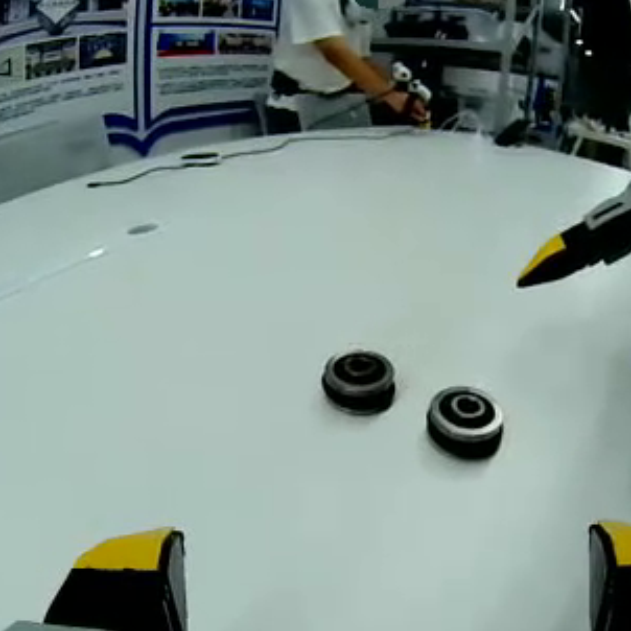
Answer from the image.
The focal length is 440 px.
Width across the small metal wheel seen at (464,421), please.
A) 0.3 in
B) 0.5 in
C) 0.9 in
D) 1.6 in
D) 1.6 in
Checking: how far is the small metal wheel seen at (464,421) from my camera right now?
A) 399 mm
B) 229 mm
B) 229 mm
